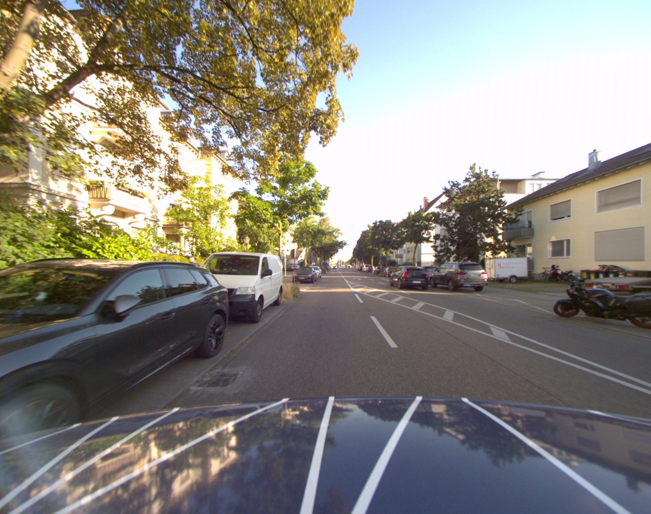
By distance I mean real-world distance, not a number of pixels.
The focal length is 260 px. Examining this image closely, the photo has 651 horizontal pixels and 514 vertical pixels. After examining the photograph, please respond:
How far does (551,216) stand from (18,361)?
1183 inches

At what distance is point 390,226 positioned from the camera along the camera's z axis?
1460 inches

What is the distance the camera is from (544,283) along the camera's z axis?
19873 millimetres

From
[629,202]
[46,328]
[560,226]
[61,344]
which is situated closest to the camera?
[61,344]

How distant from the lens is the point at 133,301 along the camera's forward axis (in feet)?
10.5

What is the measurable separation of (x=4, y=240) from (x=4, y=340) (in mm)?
4828

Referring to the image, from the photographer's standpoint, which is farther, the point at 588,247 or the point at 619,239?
the point at 588,247

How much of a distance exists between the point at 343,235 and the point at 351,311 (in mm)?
44138

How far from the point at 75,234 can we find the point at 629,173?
28.9 m

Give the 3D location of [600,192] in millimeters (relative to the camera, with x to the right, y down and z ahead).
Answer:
(19446, -4526, 17922)

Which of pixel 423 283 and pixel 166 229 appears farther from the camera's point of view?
pixel 166 229

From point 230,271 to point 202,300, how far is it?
13.8 ft

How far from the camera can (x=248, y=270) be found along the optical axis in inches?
324

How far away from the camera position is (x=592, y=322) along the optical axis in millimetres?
7406

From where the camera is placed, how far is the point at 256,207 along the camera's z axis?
397 inches

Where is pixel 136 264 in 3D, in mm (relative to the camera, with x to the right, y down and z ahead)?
(-6470, 285, 9062)

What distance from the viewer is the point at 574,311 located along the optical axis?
734cm

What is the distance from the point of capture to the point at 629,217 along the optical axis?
15988mm

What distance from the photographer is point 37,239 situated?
215 inches

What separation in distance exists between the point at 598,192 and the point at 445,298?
15.4 metres

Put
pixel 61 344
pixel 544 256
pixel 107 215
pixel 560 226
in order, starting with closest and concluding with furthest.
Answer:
1. pixel 61 344
2. pixel 107 215
3. pixel 560 226
4. pixel 544 256

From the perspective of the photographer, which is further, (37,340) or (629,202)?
(629,202)

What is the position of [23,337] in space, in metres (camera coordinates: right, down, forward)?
(-2.44, 0.66, 2.13)
